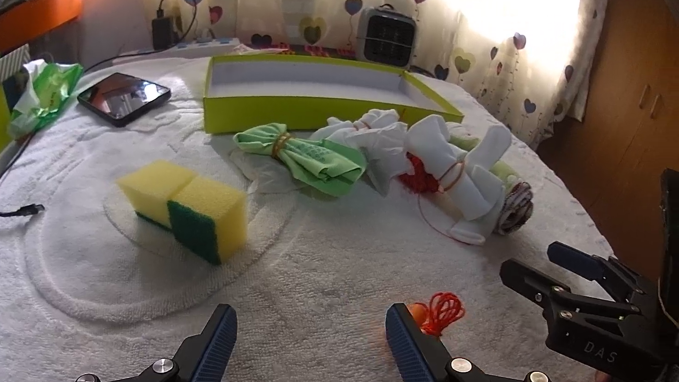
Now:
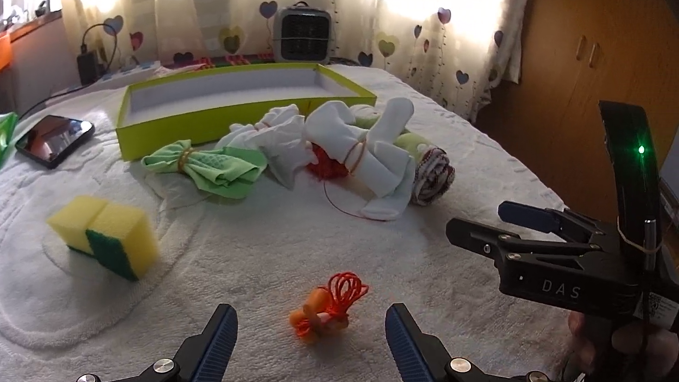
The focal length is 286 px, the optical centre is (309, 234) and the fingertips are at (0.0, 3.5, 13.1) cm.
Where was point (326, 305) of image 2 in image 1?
[422, 322]
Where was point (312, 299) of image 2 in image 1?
[409, 313]
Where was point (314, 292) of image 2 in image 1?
[411, 307]
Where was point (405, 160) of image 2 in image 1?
[498, 189]
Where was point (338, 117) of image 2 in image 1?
[440, 133]
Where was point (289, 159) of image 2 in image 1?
[390, 165]
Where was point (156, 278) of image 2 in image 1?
[241, 266]
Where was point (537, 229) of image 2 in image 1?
[582, 275]
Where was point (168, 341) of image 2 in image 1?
[252, 337]
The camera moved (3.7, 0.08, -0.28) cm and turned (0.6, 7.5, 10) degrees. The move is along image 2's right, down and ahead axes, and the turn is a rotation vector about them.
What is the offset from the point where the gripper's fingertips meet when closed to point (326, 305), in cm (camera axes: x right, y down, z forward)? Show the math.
In image 1: (422, 322)
Lens distortion: too large to triangulate
Estimated depth ≈ 13.6 cm
Right of the camera = (x − centre x) × depth / focal length = (326 − 309) × 13.6 / 286 = 0.8 cm
Down from the camera = (y − centre y) × depth / focal length = (305 − 234) × 13.6 / 286 = 3.4 cm
From the fingertips = (right, down, depth) − fingertips = (0.8, 3.4, 13.6) − (0.0, 3.5, 13.1) = (0.8, -0.1, 0.5) cm
Between the fingers? maybe
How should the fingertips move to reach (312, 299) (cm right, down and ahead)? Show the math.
In image 1: (409, 313)
Lens distortion: too large to triangulate
Estimated depth ≈ 13.9 cm
Right of the camera = (x − centre x) × depth / focal length = (312 − 309) × 13.9 / 286 = 0.1 cm
Down from the camera = (y − centre y) × depth / focal length = (299 − 234) × 13.9 / 286 = 3.2 cm
From the fingertips = (right, down, depth) − fingertips = (0.1, 3.2, 13.9) − (0.0, 3.5, 13.1) = (0.1, -0.3, 0.8) cm
Between the fingers? maybe
